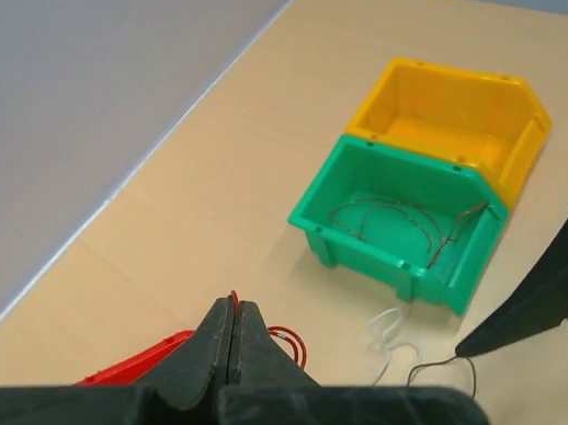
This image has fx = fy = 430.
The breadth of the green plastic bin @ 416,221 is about 0.128 m.
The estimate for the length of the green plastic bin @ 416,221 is 0.181 m.
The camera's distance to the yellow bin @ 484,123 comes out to 0.485 m.
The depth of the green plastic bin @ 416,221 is 0.471 m.
